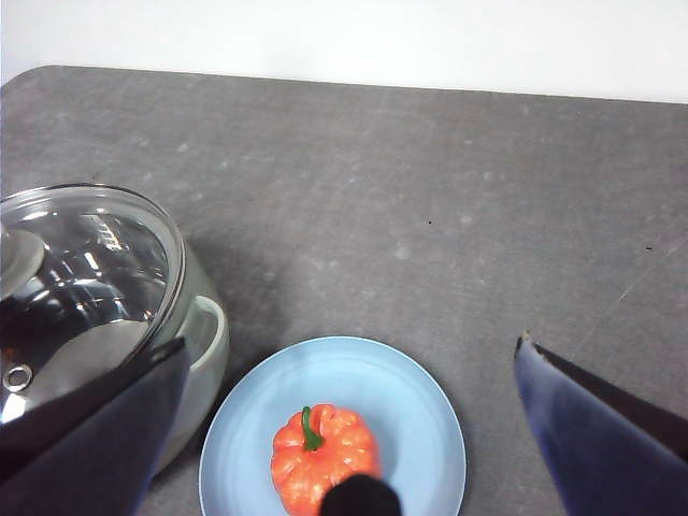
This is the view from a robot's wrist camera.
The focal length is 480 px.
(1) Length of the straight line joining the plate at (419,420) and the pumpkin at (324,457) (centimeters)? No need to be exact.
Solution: 10 centimeters
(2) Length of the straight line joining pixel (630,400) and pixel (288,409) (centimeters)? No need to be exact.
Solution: 35 centimeters
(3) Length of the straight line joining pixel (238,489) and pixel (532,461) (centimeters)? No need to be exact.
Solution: 23 centimeters
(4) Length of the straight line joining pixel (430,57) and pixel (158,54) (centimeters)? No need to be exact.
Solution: 47 centimeters
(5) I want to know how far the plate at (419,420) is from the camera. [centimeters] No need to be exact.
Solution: 40 centimeters
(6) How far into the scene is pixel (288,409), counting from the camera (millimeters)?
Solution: 417 millimeters
